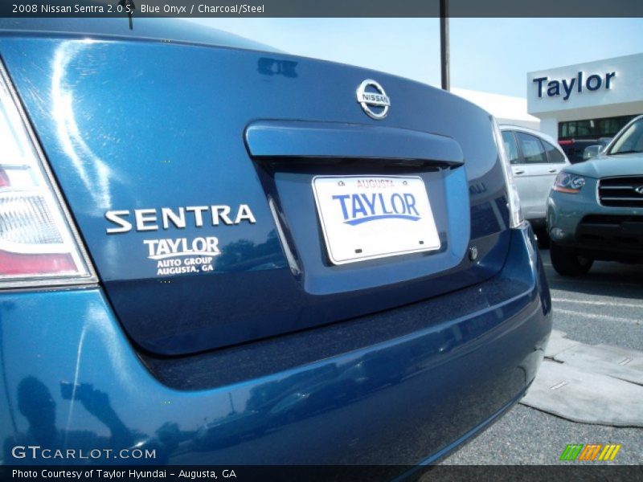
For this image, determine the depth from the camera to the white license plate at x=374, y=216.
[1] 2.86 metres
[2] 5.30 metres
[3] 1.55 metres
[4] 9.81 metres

3

